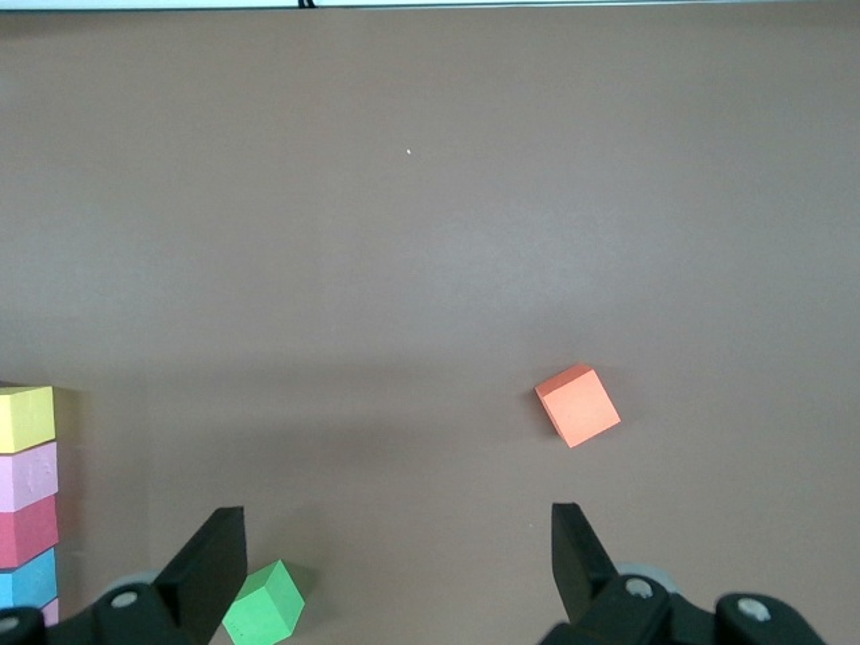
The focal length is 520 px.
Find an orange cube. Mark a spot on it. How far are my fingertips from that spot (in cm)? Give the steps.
Where the fingertips would meet: pixel (399, 513), depth: about 16.4 cm
Orange cube: pixel (579, 406), depth: about 53.8 cm
Forward = object depth - fingertip depth = 53.8 - 16.4 = 37.4 cm
Right of the fingertips: about 16.2 cm
Down from the fingertips: about 2.5 cm
Total distance = sqrt(forward^2 + right^2 + down^2) = sqrt(37.4^2 + 16.2^2 + 2.5^2) = 40.8 cm
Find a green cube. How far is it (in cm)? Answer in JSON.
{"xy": [266, 604], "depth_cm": 55.0}
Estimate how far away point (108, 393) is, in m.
0.604
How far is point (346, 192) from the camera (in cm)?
58.8
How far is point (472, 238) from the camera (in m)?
0.588
